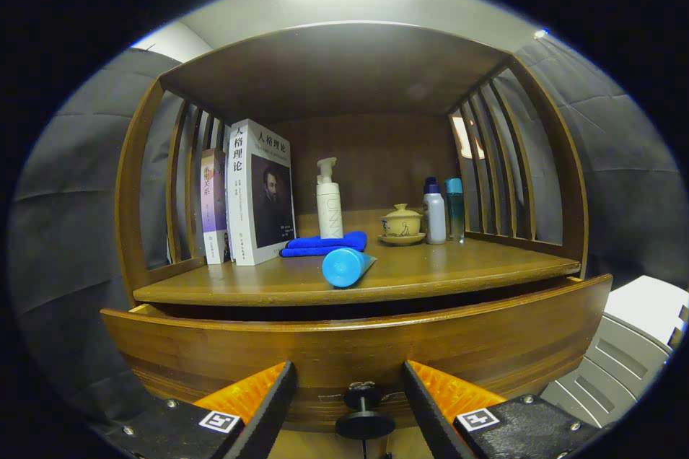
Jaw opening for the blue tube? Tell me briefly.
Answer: Something like 33 millimetres.
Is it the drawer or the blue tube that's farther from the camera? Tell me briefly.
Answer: Farther: the blue tube
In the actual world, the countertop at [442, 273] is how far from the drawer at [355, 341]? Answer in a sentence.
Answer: They're about 119 millimetres apart.
